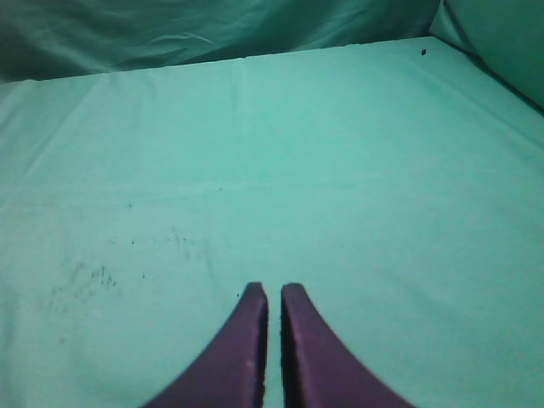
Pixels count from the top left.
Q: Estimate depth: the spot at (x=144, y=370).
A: 258 millimeters
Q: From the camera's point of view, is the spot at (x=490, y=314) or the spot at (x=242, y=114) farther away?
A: the spot at (x=242, y=114)
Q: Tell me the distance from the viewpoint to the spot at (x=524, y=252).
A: 301 millimeters
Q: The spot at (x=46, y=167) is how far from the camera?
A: 472 millimeters
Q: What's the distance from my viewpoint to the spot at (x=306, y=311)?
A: 96 millimeters
